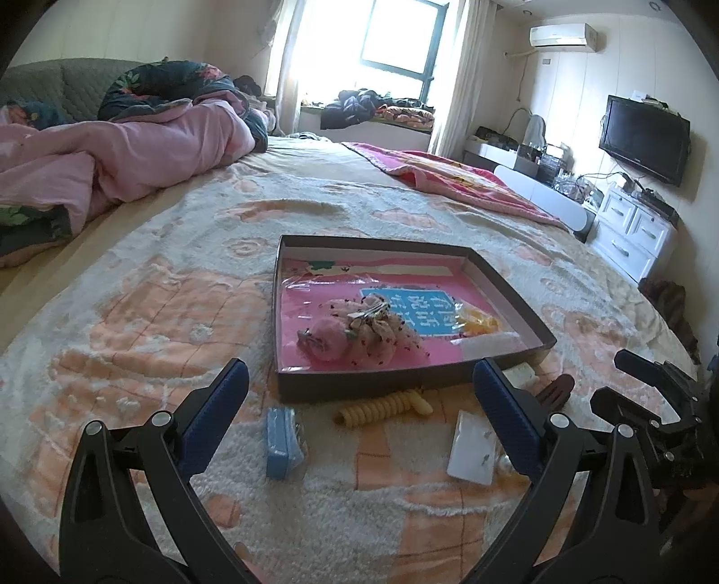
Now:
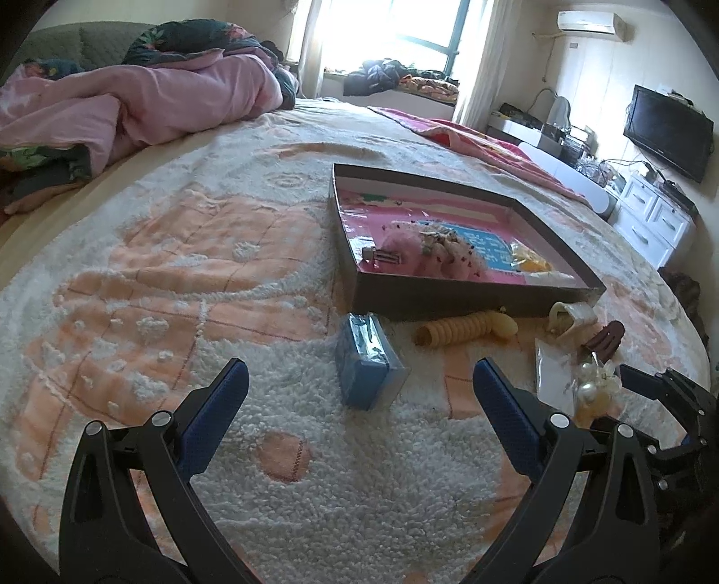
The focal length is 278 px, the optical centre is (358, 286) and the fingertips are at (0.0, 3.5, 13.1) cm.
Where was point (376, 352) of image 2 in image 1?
[281, 445]
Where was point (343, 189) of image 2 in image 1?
[293, 259]
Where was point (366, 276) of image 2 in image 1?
[284, 376]
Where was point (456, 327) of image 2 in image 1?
[370, 410]
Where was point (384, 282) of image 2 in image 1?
[300, 378]
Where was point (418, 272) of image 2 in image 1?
[344, 356]
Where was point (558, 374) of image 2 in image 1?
[478, 446]
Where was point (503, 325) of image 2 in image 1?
[420, 405]
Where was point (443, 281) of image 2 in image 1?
[354, 374]
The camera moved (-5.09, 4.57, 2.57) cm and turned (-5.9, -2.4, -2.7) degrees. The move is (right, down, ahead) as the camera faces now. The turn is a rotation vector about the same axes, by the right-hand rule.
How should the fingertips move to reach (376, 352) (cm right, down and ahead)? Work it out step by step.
Match in image 1: (281, 445)
Lens distortion: too large to triangulate
Estimated depth ≈ 12.3 cm
Right of the camera = (x - centre x) × depth / focal length = (376 - 358) × 12.3 / 278 = 0.8 cm
Down from the camera = (y - centre y) × depth / focal length = (352 - 286) × 12.3 / 278 = 2.9 cm
From the fingertips = (right, down, depth) - fingertips = (0.8, 2.9, 12.3) - (0.0, 3.5, 13.1) = (0.8, -0.6, -0.8) cm
Would closing now pinch that exact spot? yes
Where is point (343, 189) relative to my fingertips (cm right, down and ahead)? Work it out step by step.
Match in image 1: (293, 259)
Lens distortion: too large to triangulate
Estimated depth ≈ 34.3 cm
Right of the camera ≈ -1.9 cm
Down from the camera ≈ -12.5 cm
From the fingertips = (right, down, depth) - fingertips = (-1.9, -12.5, 34.3) - (0.0, 3.5, 13.1) = (-1.9, -16.0, 21.2) cm
Would closing now pinch that exact spot? no
